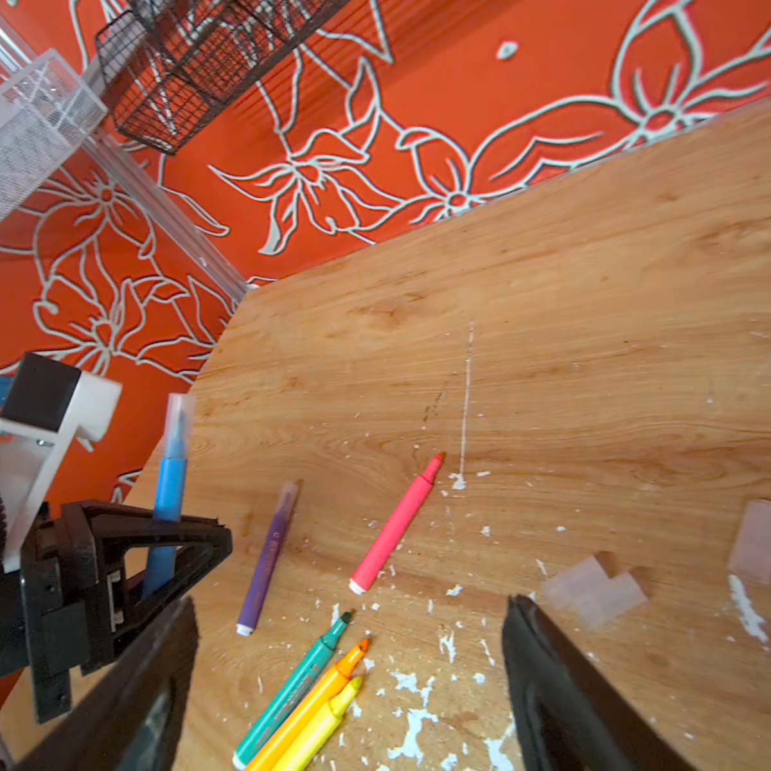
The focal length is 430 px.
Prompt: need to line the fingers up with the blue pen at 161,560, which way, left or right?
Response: My answer: left.

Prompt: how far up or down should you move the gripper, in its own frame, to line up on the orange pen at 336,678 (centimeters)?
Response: It's 22.6cm down.

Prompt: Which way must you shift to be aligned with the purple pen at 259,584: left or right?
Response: Left, no doubt.

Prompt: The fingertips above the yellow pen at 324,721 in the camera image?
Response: Yes.

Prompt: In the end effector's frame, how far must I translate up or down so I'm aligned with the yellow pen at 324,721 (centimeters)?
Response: You'd move 23.7cm down.

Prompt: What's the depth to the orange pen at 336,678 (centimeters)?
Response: Estimated at 30.1cm.

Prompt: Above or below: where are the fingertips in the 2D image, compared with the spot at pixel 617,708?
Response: In the 2D image, the fingertips are above the spot at pixel 617,708.

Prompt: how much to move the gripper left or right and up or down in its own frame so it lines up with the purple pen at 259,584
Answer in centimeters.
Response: Go 8.0cm to the left and 25.5cm down.

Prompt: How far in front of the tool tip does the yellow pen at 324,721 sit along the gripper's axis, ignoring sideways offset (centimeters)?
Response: Something like 9.8cm.

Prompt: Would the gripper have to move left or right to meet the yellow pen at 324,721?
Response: That's left.

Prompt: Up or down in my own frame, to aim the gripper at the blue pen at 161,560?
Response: Move down.

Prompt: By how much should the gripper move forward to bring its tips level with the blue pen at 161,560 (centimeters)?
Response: The blue pen at 161,560: 11.4cm.

